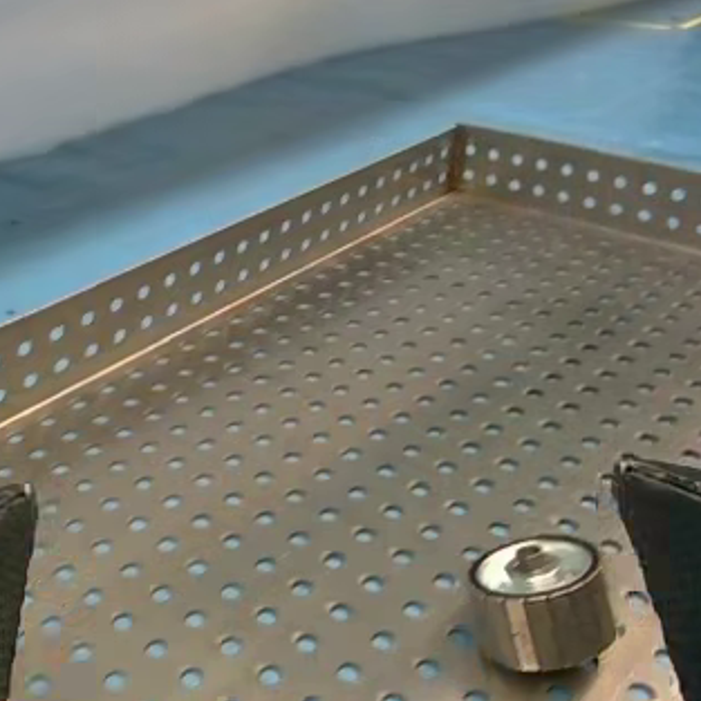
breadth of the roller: 1.4 inches.
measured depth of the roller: 8.8 inches.
